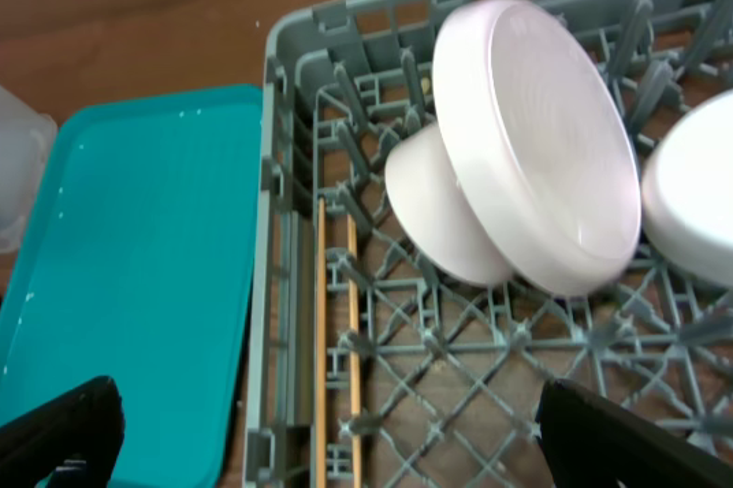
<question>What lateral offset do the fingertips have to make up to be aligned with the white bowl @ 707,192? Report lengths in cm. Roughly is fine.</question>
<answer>Right: 20 cm.</answer>
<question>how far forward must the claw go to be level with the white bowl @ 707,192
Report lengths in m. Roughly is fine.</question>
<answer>0.16 m.</answer>
